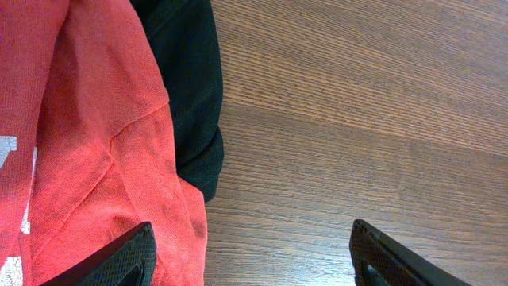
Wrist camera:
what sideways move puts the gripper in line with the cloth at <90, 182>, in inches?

Left 3.3 inches.

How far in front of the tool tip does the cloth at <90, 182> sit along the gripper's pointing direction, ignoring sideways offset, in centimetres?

3.9 centimetres.

